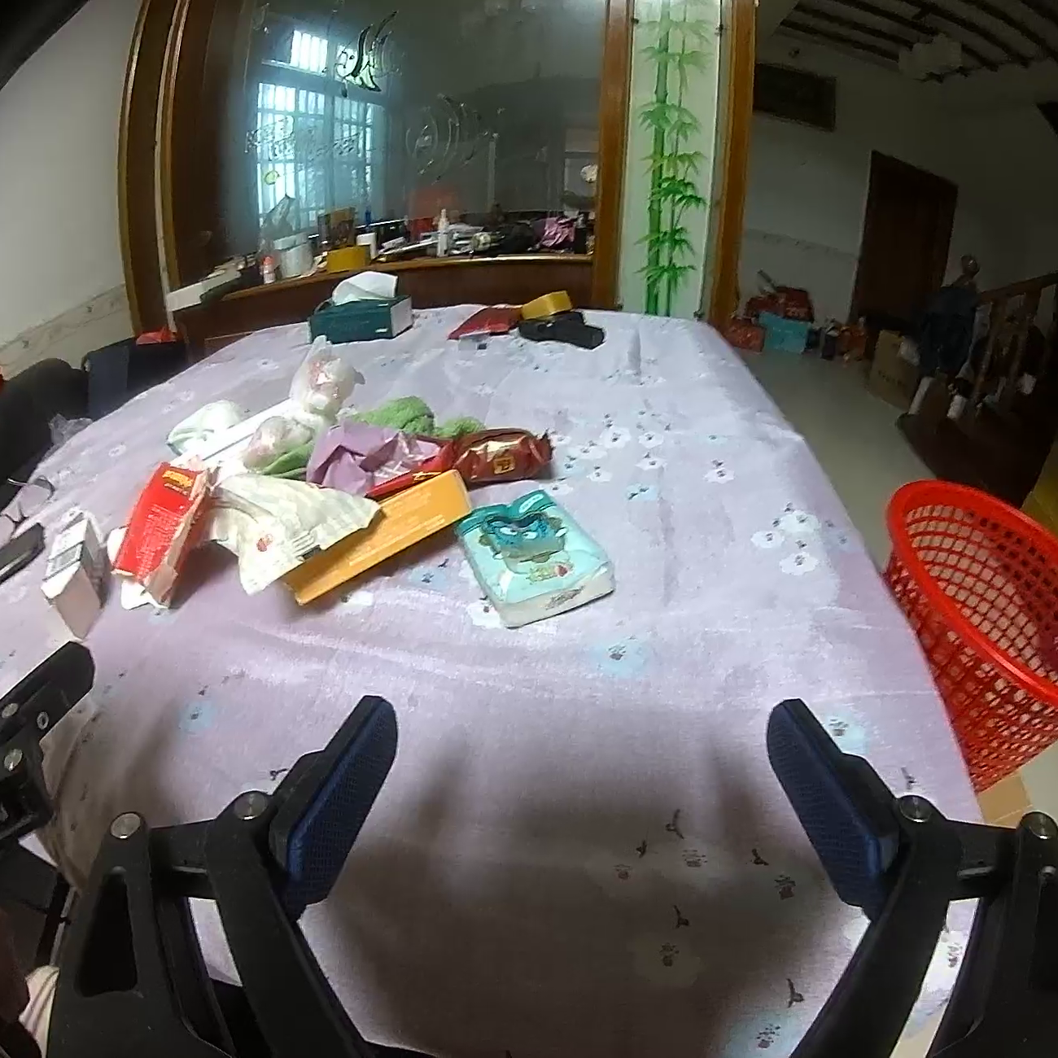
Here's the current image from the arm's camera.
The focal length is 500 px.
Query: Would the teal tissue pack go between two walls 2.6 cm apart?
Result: no
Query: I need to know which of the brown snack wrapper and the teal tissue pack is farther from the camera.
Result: the brown snack wrapper
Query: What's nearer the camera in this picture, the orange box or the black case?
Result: the orange box
